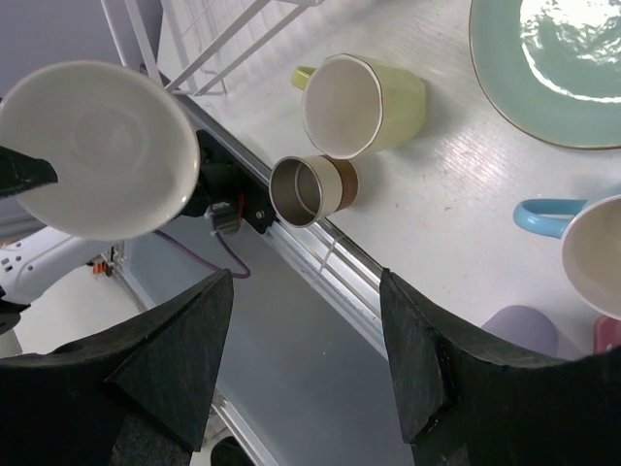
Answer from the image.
What's the camera depth reading for the surface at (544, 282)?
Answer: It's 35.1 cm away.
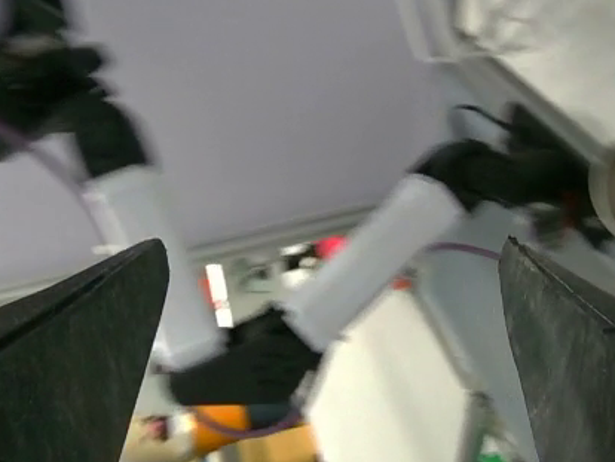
What's the camera depth reading for the surface at (562, 232)?
Answer: It's 63.3 cm away.
